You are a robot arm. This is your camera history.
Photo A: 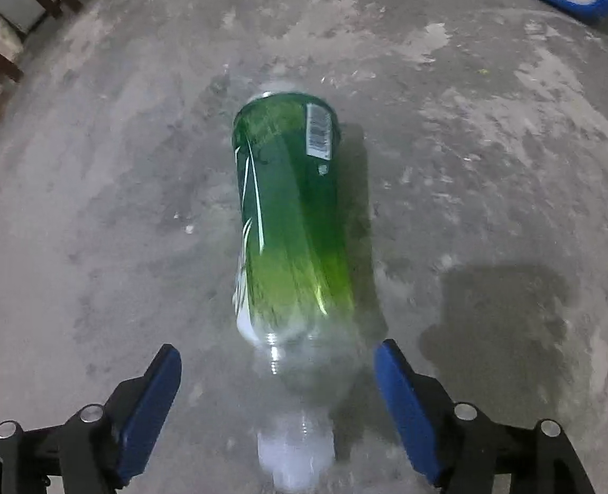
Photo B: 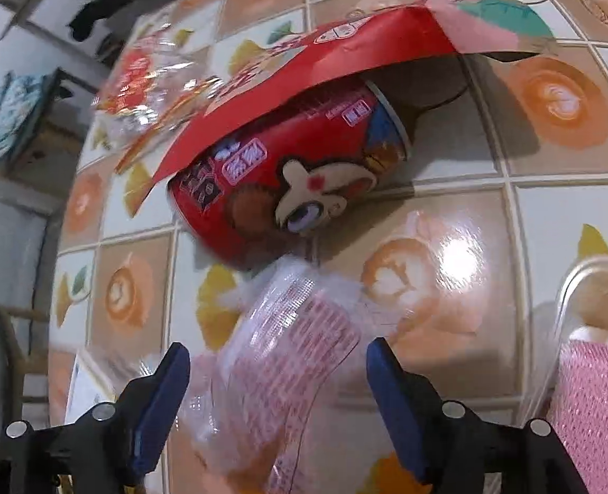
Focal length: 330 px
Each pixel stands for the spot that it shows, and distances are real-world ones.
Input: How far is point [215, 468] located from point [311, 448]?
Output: About 6.5 cm.
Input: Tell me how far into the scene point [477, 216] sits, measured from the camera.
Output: About 13.5 cm.
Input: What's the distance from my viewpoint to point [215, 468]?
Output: About 15.3 cm.
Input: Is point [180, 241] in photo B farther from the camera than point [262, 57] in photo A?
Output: No.
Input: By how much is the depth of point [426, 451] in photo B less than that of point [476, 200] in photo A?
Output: 12.6 cm.
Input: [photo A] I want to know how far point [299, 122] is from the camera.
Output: About 15.6 cm.
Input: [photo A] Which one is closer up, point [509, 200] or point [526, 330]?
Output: Point [526, 330].
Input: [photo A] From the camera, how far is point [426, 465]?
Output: About 6.3 cm.
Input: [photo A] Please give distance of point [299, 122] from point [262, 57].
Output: About 17.1 cm.
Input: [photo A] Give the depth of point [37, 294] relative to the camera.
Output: About 26.7 cm.
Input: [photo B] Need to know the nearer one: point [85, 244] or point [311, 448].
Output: Point [311, 448].
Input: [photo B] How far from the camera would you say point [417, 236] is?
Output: About 14.5 cm.
